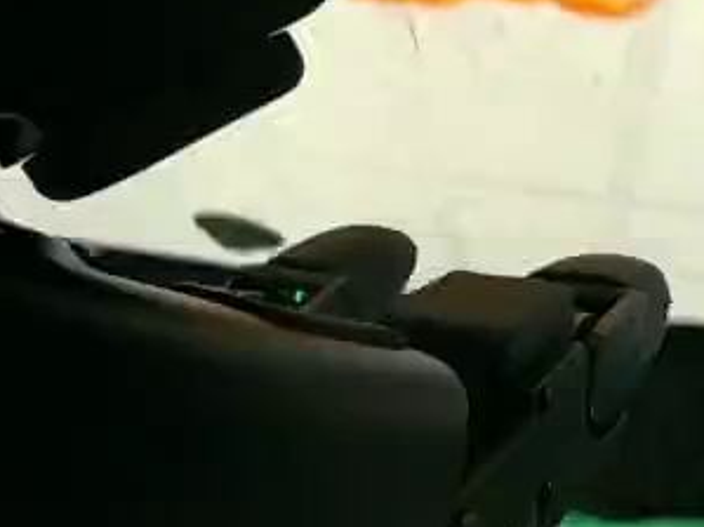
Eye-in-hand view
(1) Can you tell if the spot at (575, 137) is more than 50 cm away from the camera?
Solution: no
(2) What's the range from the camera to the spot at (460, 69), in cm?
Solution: Close to 33.2 cm.
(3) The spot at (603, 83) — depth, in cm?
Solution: About 31.6 cm.
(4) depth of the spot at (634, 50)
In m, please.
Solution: The depth is 0.292 m.
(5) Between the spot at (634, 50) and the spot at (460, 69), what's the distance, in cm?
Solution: 6.7 cm
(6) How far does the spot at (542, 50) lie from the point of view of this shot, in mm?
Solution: I'd estimate 305 mm.
